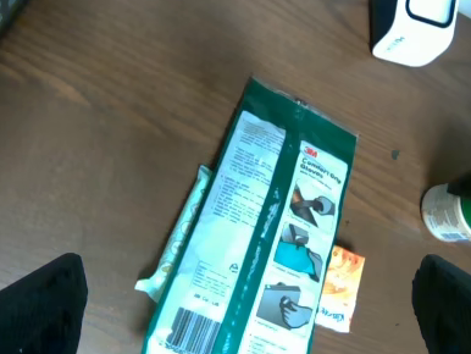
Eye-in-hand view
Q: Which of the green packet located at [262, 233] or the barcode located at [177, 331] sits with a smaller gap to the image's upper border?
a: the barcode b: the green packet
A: b
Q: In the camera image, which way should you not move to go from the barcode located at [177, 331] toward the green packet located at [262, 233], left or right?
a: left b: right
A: a
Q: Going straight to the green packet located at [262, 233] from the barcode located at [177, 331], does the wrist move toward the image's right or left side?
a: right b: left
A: a
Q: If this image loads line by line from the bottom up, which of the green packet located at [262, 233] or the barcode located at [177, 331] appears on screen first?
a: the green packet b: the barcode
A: b
